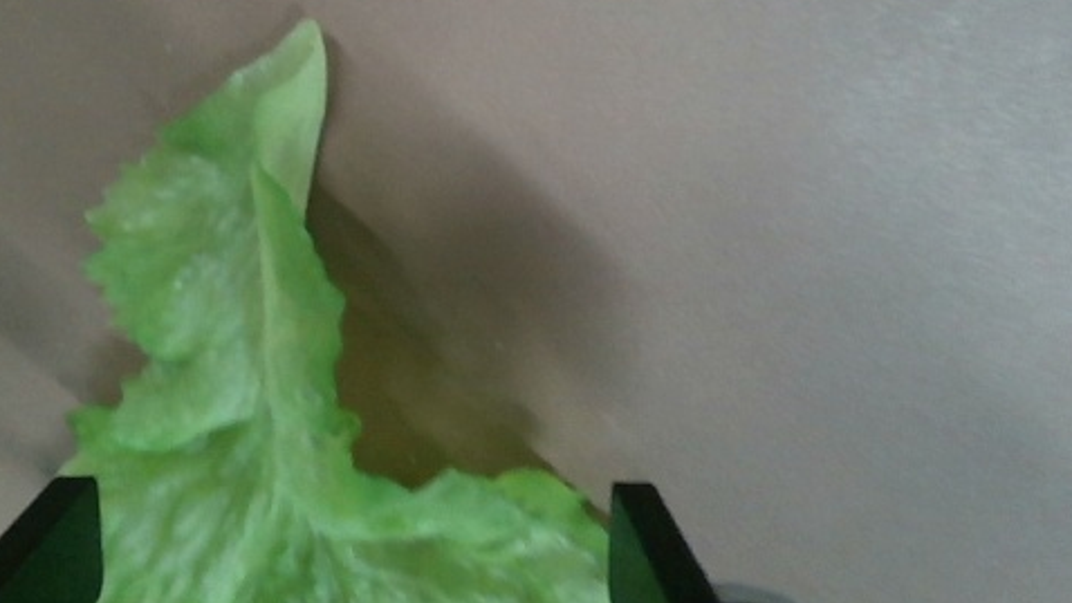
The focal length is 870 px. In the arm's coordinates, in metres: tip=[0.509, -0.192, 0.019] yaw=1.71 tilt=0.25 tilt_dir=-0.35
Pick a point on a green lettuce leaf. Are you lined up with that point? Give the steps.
Green lettuce leaf: at (283, 579)
Where the gripper would land: (362, 501)
Offset right in the image ≈ -0.019 m
Offset up in the image ≈ -0.030 m
Image right, in the arm's axes = (cos(yaw), sin(yaw)) = (cos(1.71), sin(1.71)) = (-0.139, 0.990)
Image up, in the arm's axes = (-sin(yaw), cos(yaw)) = (-0.990, -0.139)
Move = offset right × image right + offset up × image up = -0.019 × (-0.139, 0.990) + (-0.030) × (-0.990, -0.139) = (0.032, -0.015) m
Goal = tip + move = (0.509, -0.192) + (0.032, -0.015) = (0.541, -0.207) m
Distance to move = √(0.032² + (-0.015)²) = 0.035 m
Lined up (within 0.02 m)? 0.035 ≥ 0.02, so no
